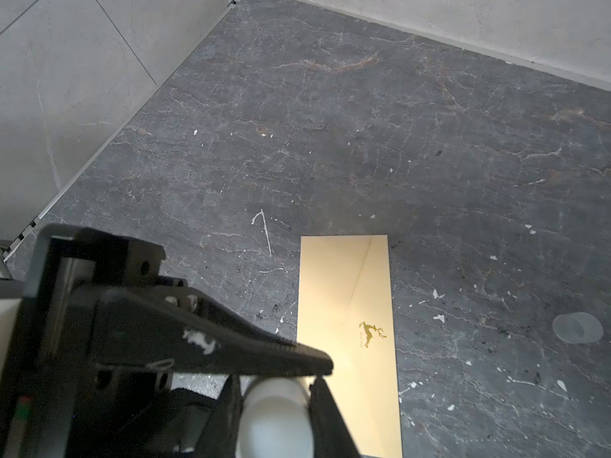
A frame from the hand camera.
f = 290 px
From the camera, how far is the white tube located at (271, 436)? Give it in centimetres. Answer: 7.7cm
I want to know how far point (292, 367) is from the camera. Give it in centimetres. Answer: 9.8cm
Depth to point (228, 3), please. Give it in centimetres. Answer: 66.4cm
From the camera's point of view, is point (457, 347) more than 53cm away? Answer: No
